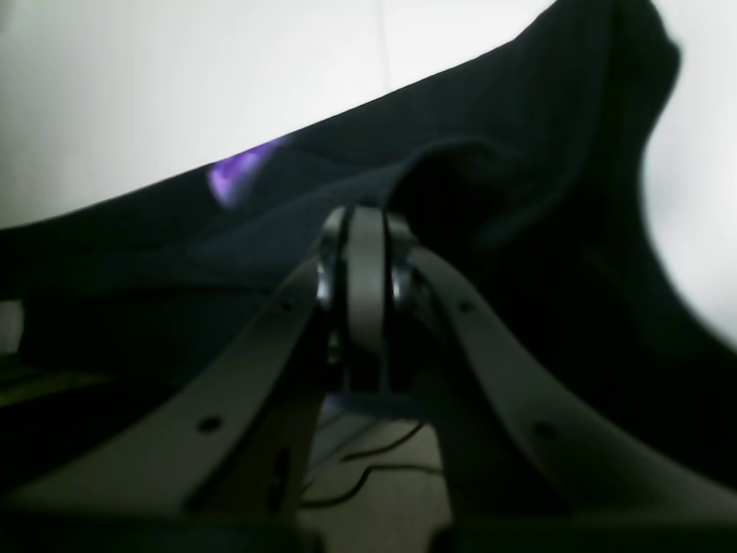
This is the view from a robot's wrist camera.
Q1. Camera-to-spot at x=612, y=68 range?
1. 0.317 meters
2. 0.180 meters
A1. 2. 0.180 meters

Q2. Estimate how far from the lens the spot at x=390, y=48 is.
1. 0.136 meters
2. 0.233 meters
3. 0.684 meters
4. 0.399 meters
A2. 2. 0.233 meters

Q3. Which lies at a shorter distance from the camera: the spot at x=200, y=33 or the spot at x=588, y=120?
1. the spot at x=200, y=33
2. the spot at x=588, y=120
A3. 2. the spot at x=588, y=120

Q4. Can you tell how far the spot at x=733, y=44 is from the camera?
1. 0.094 meters
2. 0.166 meters
A4. 2. 0.166 meters

Q5. distance from camera to the spot at x=599, y=99?
1. 0.181 meters
2. 0.083 meters
A5. 1. 0.181 meters

Q6. Need depth of the spot at x=595, y=64 from the camera.
1. 0.047 meters
2. 0.092 meters
3. 0.181 meters
A6. 3. 0.181 meters

